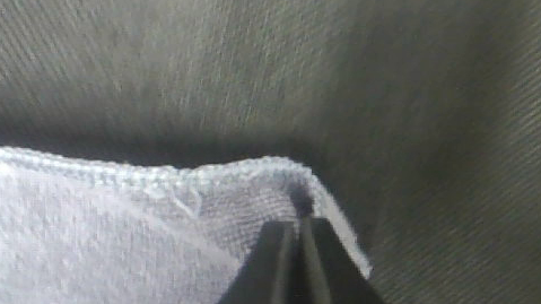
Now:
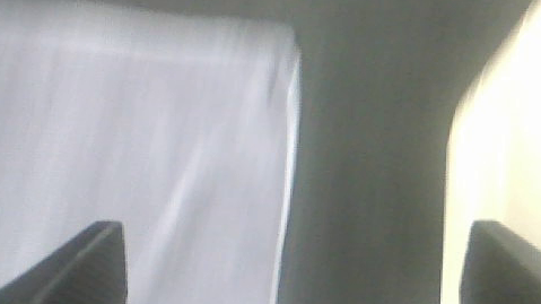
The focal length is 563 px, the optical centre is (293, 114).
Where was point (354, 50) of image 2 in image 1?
out of view
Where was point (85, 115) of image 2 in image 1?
out of view
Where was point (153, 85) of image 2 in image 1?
out of view
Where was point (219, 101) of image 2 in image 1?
out of view
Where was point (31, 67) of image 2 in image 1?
out of view
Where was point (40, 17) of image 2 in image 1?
out of view
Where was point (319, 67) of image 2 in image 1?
out of view
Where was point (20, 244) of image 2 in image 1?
out of view
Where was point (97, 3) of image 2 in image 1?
out of view
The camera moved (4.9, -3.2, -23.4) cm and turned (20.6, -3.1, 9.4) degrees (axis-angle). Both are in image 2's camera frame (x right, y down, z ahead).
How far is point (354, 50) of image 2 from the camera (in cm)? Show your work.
In image 1: out of view, so can't triangulate
Depth by eye ≈ 43.7 cm
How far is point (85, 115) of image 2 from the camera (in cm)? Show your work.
In image 1: out of view, so can't triangulate
Depth by eye ≈ 40.3 cm
